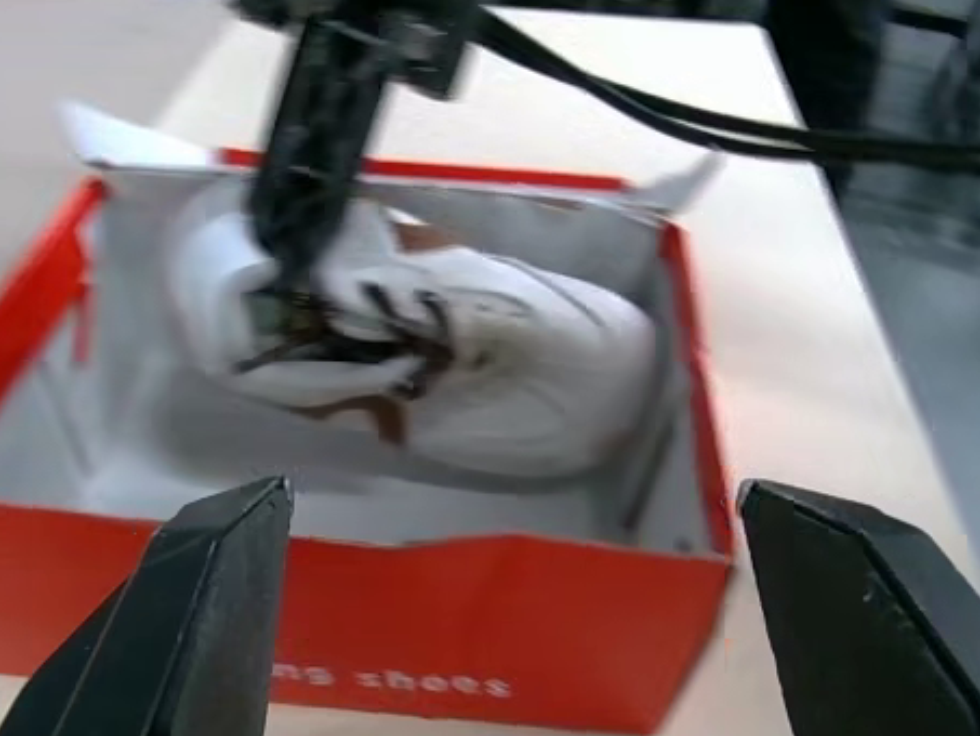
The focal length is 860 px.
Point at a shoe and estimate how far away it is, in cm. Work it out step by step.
Pixel: (498, 366)
Endpoints: (174, 250), (637, 415)
Size in the image = √((637 − 174)² + (415 − 250)²) = 492 px
True size ≈ 14.2 cm
Depth = focal length × true size ÷ size in the image = 860 × 14.2 ÷ 492 = 24.8 cm
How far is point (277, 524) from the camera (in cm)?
9.9
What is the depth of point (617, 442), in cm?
25.8
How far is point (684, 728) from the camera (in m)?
0.222
